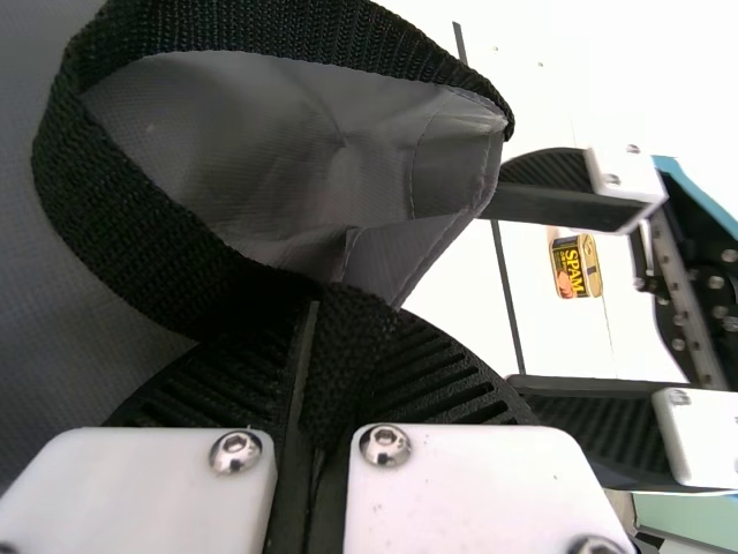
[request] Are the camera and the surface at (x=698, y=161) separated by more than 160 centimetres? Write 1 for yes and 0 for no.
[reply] 0
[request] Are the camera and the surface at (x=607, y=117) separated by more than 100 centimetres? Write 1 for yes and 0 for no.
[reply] 0
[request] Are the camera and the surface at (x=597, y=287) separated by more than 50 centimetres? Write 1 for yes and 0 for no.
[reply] 1
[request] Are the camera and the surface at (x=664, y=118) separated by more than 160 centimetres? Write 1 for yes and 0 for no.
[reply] 0
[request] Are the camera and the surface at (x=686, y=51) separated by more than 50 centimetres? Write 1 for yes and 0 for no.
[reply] 1
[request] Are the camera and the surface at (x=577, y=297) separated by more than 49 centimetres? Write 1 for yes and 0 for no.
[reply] 1
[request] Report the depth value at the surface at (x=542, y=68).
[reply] The depth is 74.7 centimetres.
